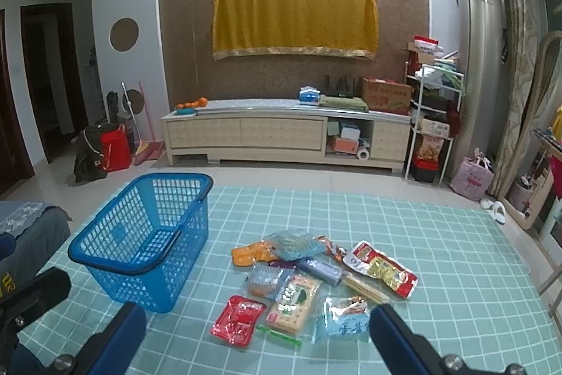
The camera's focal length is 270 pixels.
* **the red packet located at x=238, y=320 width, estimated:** 0.054 m
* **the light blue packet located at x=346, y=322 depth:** 0.330 m
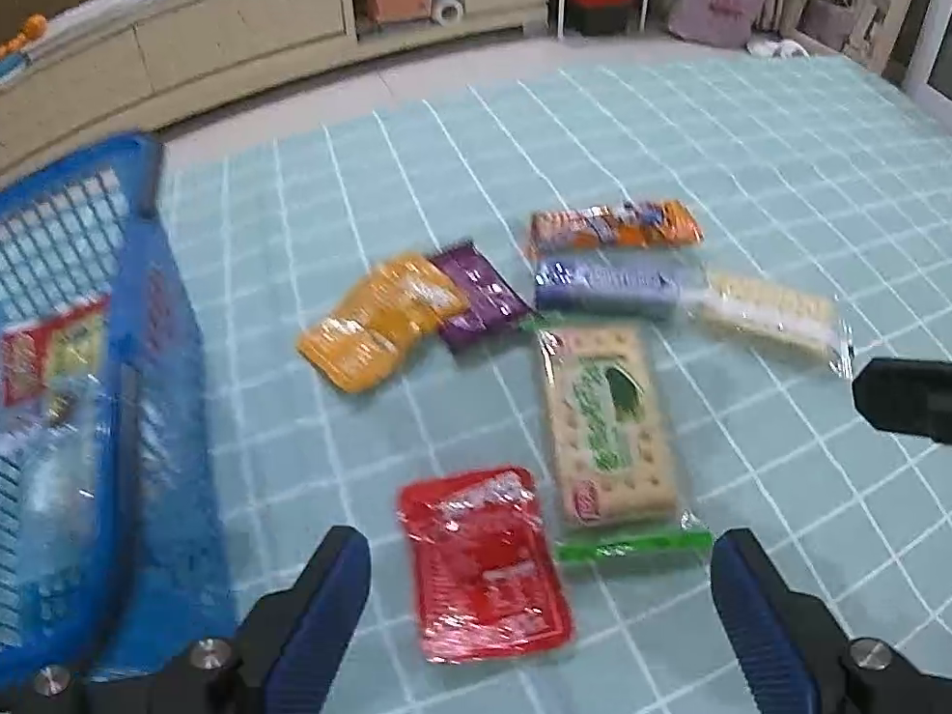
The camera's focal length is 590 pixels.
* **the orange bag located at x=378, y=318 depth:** 0.309 m
